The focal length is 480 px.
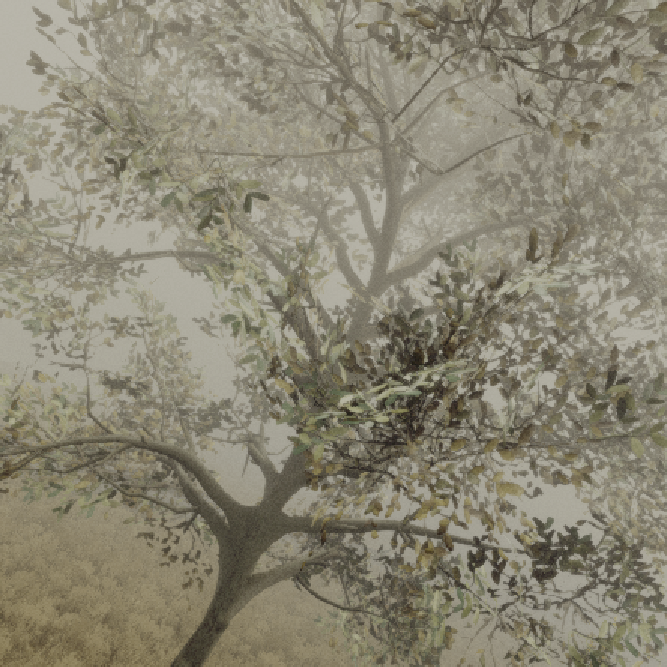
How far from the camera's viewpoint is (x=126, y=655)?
10115 millimetres

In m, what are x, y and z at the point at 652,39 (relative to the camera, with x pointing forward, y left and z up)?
(3.40, -2.55, 2.34)

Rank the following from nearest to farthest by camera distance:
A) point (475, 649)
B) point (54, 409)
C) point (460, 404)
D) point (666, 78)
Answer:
point (666, 78)
point (460, 404)
point (54, 409)
point (475, 649)

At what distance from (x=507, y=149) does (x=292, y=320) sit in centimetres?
767

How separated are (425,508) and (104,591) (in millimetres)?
11063

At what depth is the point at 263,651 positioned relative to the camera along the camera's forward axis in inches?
477

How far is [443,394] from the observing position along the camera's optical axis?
171 inches

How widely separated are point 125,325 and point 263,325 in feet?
16.3

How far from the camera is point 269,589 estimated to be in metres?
17.6

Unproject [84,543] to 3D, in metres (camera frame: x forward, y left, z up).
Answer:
(14.23, 6.53, -5.53)

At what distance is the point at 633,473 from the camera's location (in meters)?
8.42

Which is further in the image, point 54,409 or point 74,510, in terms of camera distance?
point 74,510

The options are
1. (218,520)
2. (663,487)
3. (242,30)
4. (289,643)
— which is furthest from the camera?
(289,643)

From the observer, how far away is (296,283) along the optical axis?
5.98 meters

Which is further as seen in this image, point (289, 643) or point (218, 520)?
point (289, 643)

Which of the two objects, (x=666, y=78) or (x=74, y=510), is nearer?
(x=666, y=78)

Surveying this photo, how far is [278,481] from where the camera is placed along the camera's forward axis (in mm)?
8736

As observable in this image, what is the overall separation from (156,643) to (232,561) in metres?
4.55

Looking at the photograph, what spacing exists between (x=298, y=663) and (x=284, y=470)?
7.82 meters

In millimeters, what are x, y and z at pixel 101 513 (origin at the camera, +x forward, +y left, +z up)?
(17996, 7768, -6022)

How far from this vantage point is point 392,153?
7376 millimetres

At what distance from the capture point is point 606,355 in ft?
25.5

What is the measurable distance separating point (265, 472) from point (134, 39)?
7.11 metres
